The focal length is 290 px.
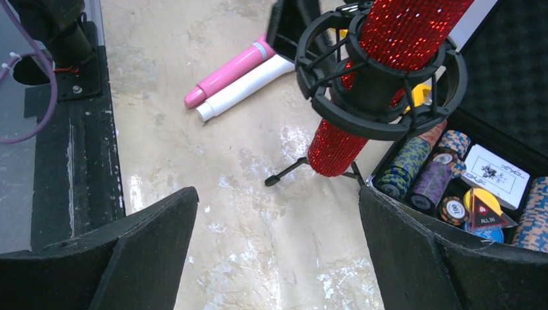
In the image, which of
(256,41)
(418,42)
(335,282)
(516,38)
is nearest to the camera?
(418,42)

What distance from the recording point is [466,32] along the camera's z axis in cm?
59.6

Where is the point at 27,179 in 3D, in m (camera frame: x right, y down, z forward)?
(-0.348, 0.034, 0.405)

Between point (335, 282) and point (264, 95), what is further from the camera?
point (264, 95)

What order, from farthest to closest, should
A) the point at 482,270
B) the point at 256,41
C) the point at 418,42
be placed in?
the point at 256,41, the point at 418,42, the point at 482,270

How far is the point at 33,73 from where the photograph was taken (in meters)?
0.50

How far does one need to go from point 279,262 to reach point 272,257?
0.038 feet

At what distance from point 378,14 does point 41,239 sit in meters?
0.45

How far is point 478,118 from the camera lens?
460 mm

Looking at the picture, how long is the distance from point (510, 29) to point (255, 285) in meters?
0.49

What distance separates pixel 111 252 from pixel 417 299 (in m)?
0.09

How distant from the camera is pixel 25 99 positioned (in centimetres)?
47.4

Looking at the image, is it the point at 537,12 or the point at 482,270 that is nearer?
the point at 482,270

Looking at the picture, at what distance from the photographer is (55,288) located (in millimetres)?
56

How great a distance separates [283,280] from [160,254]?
29.1 cm

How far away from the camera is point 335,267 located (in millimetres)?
371

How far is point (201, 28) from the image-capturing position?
0.60m

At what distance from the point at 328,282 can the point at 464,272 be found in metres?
0.33

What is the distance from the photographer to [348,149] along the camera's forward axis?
0.727ft

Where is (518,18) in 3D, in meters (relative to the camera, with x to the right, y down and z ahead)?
(0.335, -0.188, 0.382)

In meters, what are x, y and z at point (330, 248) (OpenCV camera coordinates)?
(0.077, 0.127, 0.384)

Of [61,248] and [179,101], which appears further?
[179,101]

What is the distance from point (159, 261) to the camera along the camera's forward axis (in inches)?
4.02
